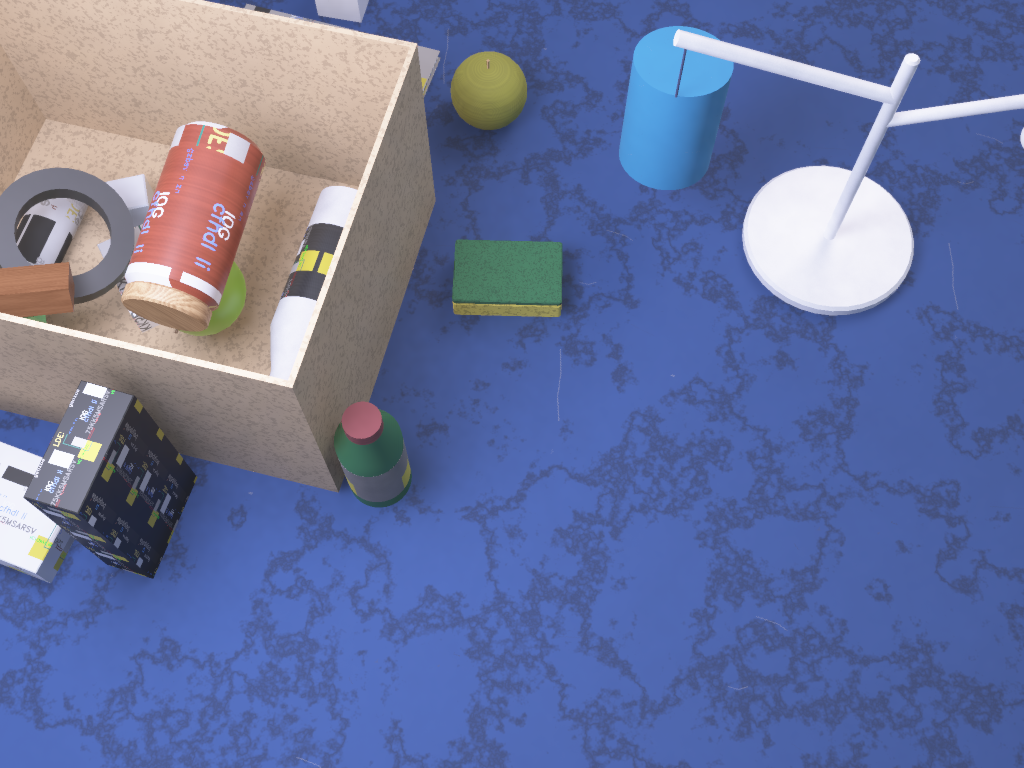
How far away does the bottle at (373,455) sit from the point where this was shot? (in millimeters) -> 873
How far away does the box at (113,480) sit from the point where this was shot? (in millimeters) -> 818
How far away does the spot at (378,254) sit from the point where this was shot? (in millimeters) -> 918
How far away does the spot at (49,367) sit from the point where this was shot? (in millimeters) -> 861
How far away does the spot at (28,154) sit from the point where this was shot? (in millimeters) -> 1107
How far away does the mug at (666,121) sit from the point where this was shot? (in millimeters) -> 914
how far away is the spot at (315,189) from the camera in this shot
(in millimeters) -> 1090
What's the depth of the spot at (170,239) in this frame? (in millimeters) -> 869
